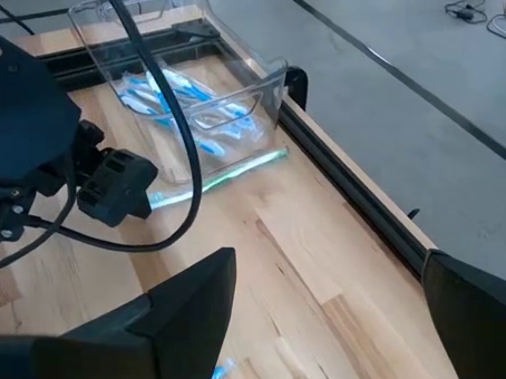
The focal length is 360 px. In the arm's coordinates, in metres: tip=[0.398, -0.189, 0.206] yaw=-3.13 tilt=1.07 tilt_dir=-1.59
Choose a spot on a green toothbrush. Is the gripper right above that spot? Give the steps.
Green toothbrush: at (219, 175)
Spot straight below the gripper: below the picture
Offset right in the picture ≈ -0.089 m
Offset up in the picture ≈ 0.240 m
Picture right, in the arm's axes = (cos(yaw), sin(yaw)) = (cos(-3.13), sin(-3.13)) = (-1.000, -0.012)
Picture up, in the arm's axes = (-sin(yaw), cos(yaw)) = (0.012, -1.000)
Move = offset right × picture right + offset up × picture up = -0.089 × (-1.000, -0.012) + 0.240 × (0.012, -1.000) = (0.092, -0.239) m
Target = tip + move = (0.398, -0.189) + (0.092, -0.239) = (0.490, -0.428) m
Distance to move = √(0.092² + (-0.239)²) = 0.256 m
Lined up (within 0.02 m)? 0.256 ≥ 0.02, so no
